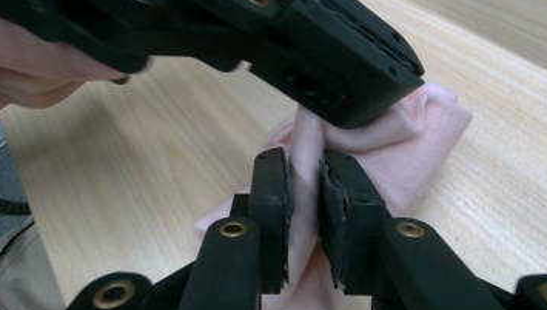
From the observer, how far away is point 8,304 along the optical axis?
0.222 meters

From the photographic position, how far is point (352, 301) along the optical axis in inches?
4.26

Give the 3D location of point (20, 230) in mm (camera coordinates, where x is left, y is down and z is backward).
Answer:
(193, 58, -254)

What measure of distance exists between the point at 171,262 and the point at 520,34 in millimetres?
177

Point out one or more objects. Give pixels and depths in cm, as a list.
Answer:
- cloth [418, 147]: 9.2 cm

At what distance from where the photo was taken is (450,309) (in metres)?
0.044

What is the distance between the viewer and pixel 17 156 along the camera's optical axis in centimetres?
17.2

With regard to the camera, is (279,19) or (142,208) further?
(142,208)

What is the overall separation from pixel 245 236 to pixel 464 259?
8.7 cm

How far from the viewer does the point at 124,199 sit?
147 millimetres

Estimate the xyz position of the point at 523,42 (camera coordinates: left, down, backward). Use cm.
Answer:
(-10.9, -4.9, -14.5)

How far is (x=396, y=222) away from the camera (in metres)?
0.065

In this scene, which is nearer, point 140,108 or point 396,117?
point 396,117

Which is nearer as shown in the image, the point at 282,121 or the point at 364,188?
the point at 364,188

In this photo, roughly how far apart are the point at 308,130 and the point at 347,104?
1.2cm

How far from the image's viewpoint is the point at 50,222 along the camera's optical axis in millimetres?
149

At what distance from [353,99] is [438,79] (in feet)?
0.264

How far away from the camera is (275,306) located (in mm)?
95
